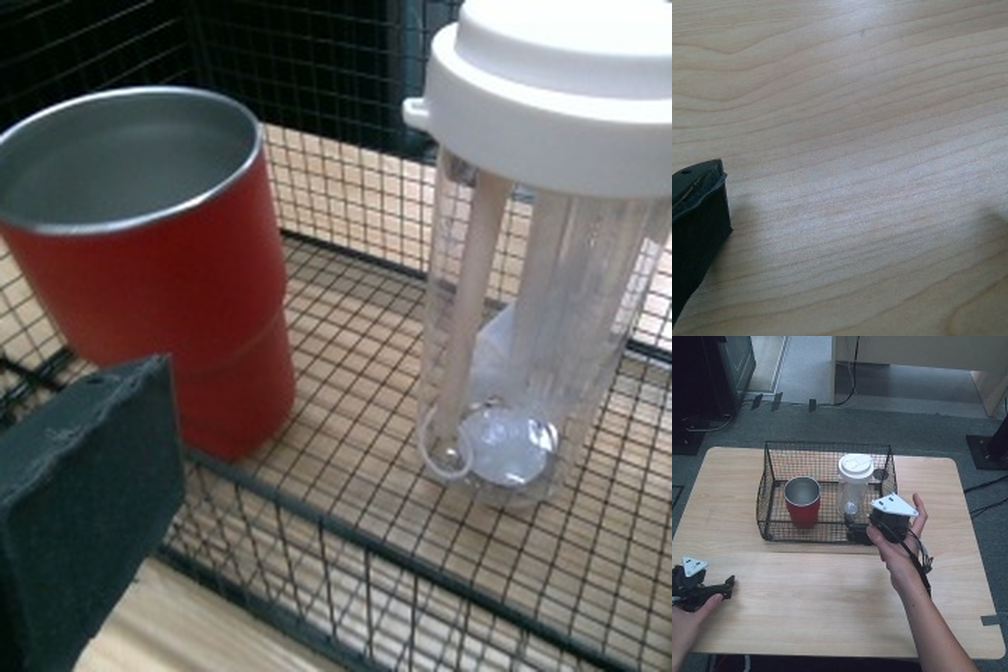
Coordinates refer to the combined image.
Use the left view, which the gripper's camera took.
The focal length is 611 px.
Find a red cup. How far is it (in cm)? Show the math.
Position in the image: (147, 264)
Endpoints: (39, 299), (281, 256)
Size in the image = √((281 − 39)² + (299 − 256)²) = 246 px
Real size ≈ 7.4 cm
Depth = focal length × real size / size in the image = 611 × 7.4 / 246 = 18.4 cm
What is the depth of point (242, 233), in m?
0.187
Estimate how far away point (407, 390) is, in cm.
30.3
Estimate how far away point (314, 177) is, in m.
0.458
